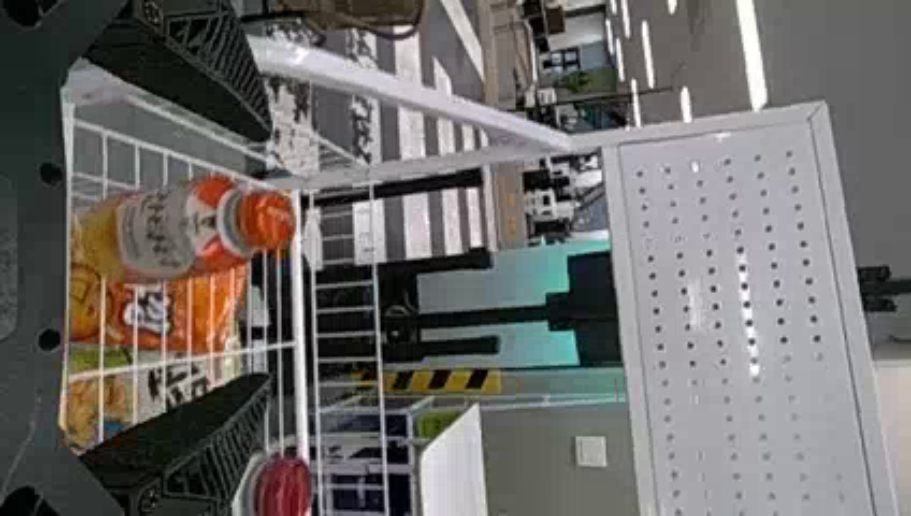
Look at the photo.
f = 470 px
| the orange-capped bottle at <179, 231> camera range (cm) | 27.8 |
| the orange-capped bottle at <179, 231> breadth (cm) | 5.6 |
